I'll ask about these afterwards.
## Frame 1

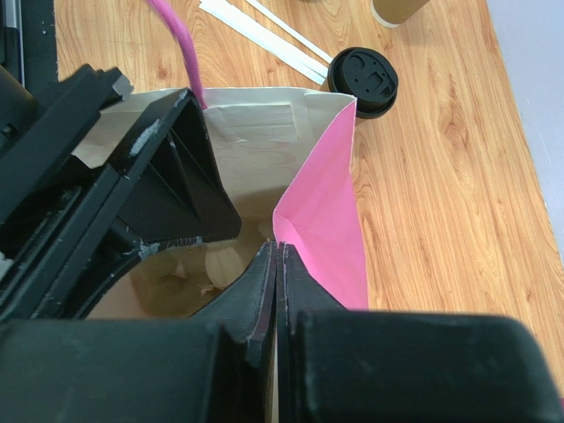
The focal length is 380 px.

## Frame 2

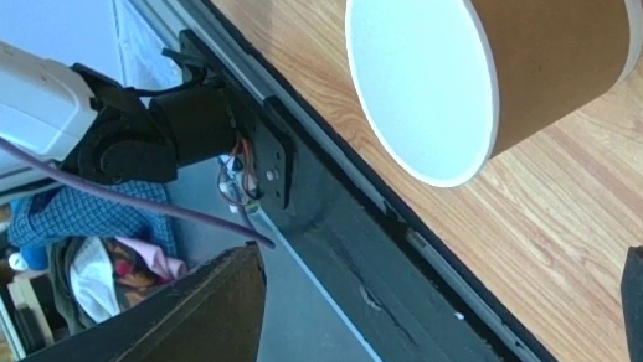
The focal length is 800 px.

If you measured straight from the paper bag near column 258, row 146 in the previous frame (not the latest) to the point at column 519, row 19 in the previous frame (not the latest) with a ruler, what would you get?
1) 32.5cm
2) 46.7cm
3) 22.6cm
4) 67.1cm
4
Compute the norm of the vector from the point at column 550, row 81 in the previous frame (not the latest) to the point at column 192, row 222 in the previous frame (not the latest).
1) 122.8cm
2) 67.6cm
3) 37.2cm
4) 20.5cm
2
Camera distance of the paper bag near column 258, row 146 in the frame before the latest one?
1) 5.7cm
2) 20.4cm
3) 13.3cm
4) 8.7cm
2
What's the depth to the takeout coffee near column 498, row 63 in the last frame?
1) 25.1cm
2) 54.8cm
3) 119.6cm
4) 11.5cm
1
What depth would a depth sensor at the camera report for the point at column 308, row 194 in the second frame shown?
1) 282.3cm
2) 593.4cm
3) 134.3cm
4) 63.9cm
4
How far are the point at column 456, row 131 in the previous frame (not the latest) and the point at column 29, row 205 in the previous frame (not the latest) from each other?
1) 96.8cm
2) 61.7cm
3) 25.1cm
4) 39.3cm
2
